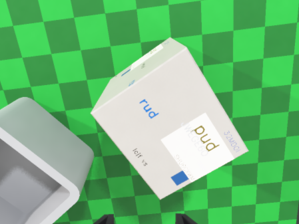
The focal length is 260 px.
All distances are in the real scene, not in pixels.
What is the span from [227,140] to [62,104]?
0.159 metres

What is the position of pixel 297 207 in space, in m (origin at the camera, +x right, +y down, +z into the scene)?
(0.164, 0.105, 0.288)

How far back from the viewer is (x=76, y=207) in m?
0.284

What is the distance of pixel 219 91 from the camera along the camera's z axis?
24.5 centimetres

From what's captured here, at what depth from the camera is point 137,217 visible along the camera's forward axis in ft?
0.950

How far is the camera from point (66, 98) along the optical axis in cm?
24.4

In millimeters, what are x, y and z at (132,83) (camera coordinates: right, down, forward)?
(-10, -16, 147)

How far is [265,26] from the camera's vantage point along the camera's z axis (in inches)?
8.99

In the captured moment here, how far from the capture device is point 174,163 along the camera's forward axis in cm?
15.9

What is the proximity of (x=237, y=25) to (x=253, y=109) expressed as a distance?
0.256ft

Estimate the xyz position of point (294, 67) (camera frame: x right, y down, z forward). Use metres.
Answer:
(0.128, -0.039, 0.240)

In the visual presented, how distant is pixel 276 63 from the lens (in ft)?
0.781

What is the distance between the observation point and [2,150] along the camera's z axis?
0.257 m

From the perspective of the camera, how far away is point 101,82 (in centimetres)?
24.1
